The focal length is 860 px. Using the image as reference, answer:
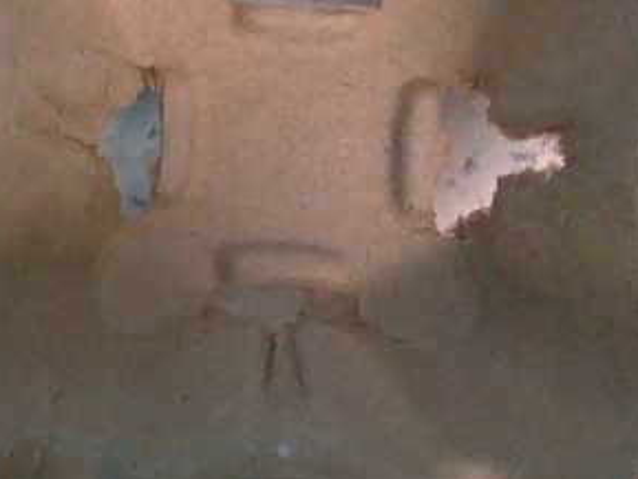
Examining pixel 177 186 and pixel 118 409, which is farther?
pixel 177 186

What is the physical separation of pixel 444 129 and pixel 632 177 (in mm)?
47

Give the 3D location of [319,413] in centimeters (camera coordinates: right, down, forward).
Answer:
(0.0, 2.0, 9.7)

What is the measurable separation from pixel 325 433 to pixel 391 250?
43mm

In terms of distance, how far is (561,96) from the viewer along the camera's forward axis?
0.366 feet

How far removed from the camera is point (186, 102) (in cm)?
12.8

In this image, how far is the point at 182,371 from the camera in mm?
109

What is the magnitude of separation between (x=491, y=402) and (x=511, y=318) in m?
0.015

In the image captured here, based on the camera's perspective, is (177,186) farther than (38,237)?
Yes

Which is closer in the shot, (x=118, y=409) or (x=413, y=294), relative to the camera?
(x=118, y=409)

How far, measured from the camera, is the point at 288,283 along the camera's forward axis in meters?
0.129

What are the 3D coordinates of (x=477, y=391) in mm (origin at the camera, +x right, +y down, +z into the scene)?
(20, 19, 110)

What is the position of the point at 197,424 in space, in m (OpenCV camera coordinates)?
(-0.014, 0.021, 0.095)

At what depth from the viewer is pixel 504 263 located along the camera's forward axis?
12.0cm

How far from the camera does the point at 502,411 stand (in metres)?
0.105

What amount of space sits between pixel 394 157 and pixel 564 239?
33mm

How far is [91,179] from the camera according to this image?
11.4 cm

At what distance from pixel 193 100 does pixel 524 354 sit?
5.9 cm

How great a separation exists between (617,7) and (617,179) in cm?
2.1

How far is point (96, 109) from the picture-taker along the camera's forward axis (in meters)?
0.116

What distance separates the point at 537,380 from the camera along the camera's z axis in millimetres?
107
